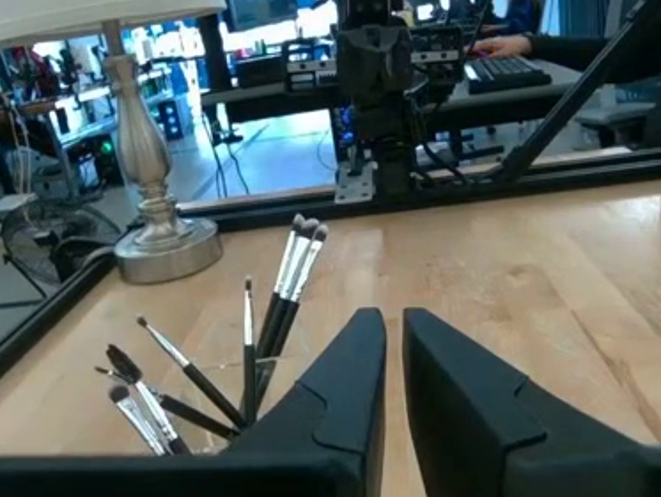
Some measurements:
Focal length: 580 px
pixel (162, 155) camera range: 68 cm
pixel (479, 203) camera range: 77 cm
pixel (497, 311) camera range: 50 cm
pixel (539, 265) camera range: 57 cm
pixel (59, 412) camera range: 47 cm
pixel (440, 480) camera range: 8 cm
